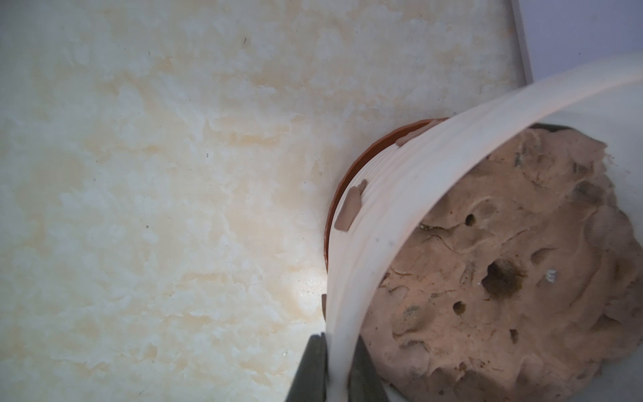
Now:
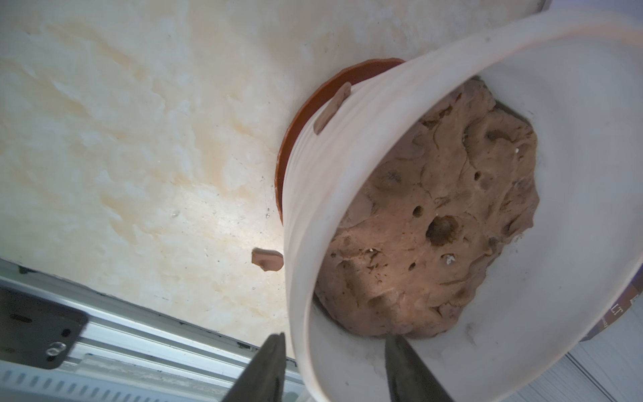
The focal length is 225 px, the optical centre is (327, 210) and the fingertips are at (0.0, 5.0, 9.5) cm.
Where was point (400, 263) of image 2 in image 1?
[498, 350]
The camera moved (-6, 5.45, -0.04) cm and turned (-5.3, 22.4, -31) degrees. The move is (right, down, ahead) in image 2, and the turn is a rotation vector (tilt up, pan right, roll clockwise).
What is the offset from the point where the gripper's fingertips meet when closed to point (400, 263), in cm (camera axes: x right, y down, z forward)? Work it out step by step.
Match in image 1: (498, 350)
Lens distortion: small
Corrected for the turn = (498, 350) rotated by (5.3, -22.4, 31) degrees = (315, 343)
Shift in x = 315 - 400 = -85 px
Pixels from centre = 315 - 327 = -12 px
Depth = (focal length * move right - pixels from centre * move ahead) / shift = (225 * (-6) - (-12) * (-0.04)) / (-85) = (-1350 - 0.48) / (-85) = -1350.48 / (-85) = 15.9 cm
Right of the camera ≈ 5.1 cm
Down from the camera ≈ 3.5 cm
Offset = (right, down, depth) - fingertips = (5.1, 3.5, 15.9) - (0.0, 5.0, 9.5) = (5.1, -1.5, 6.4) cm
Between the fingers? no
